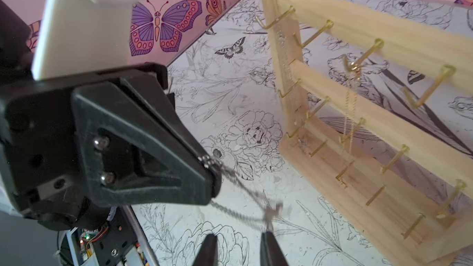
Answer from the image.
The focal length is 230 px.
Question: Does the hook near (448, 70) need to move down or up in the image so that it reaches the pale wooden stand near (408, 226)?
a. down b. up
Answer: a. down

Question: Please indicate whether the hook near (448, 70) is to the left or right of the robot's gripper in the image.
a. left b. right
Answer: b. right

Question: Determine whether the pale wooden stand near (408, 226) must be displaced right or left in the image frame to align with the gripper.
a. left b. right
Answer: a. left

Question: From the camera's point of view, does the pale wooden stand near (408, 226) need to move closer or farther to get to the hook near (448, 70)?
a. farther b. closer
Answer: b. closer

